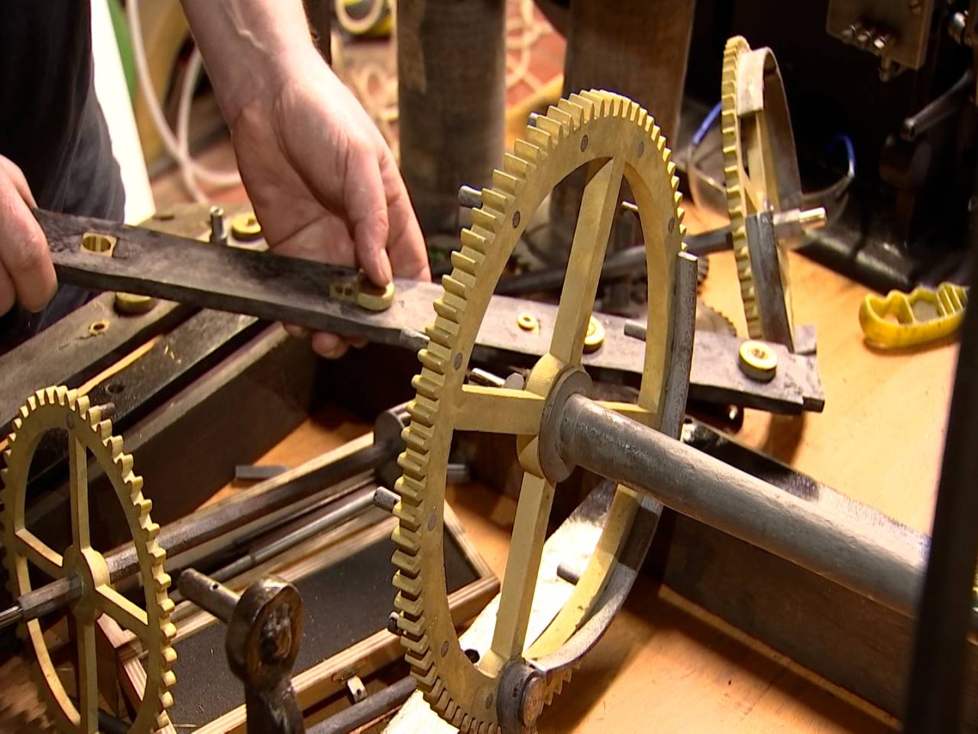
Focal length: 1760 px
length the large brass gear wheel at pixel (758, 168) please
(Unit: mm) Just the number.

217

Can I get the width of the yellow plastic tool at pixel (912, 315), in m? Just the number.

0.042

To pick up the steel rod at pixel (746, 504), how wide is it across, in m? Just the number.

0.034

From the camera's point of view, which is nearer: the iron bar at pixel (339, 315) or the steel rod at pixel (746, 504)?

steel rod

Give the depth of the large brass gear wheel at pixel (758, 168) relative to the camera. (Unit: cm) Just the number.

128.7

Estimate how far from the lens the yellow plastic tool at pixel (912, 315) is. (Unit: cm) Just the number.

143.8

